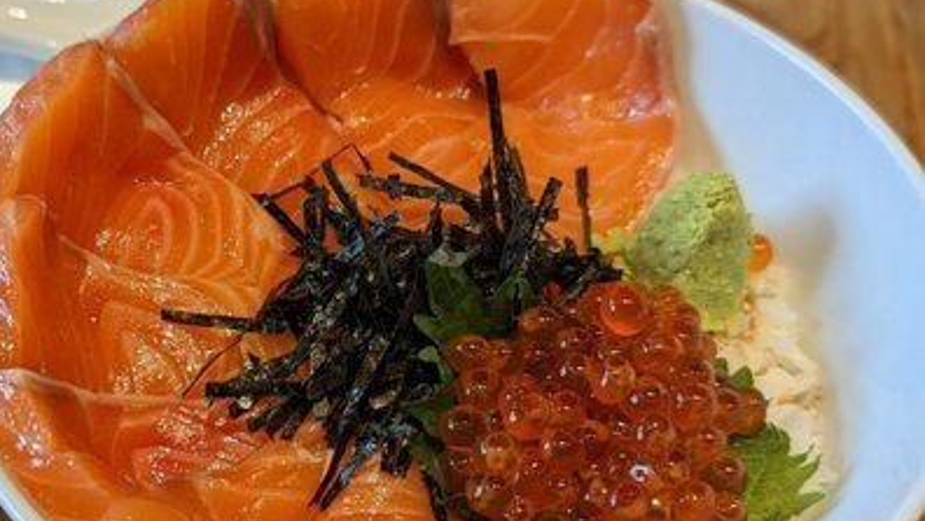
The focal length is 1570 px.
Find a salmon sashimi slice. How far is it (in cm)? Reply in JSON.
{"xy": [127, 181], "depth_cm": 32.5}
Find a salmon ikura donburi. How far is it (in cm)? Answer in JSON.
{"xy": [393, 321], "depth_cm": 29.9}
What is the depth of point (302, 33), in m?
0.340
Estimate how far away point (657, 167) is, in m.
0.350
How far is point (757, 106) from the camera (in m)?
0.345
